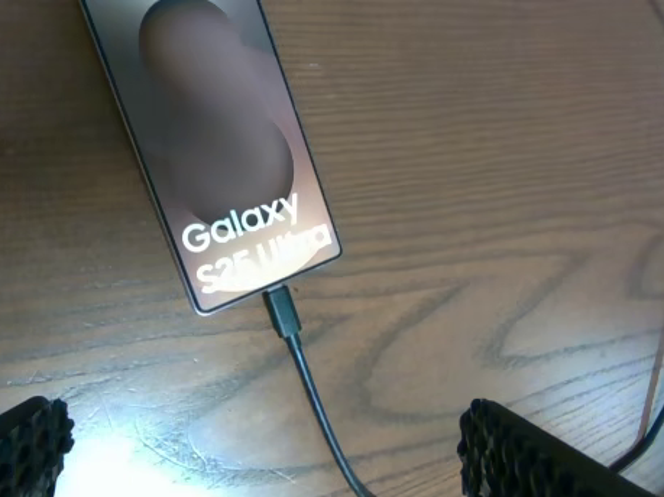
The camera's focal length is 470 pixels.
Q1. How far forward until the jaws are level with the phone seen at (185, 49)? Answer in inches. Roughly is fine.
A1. ~6 inches

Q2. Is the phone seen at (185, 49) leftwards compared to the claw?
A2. Yes

